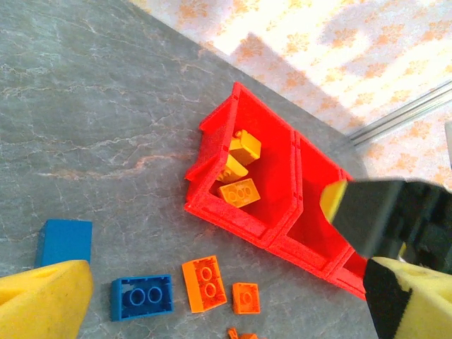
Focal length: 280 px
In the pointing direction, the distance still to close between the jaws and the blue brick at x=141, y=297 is 9 cm.
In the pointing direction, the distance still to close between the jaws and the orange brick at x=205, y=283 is 13 cm.
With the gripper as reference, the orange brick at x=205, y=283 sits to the left.
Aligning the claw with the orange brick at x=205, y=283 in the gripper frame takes 2 cm left and 16 cm down.
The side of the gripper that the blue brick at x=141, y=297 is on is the left.
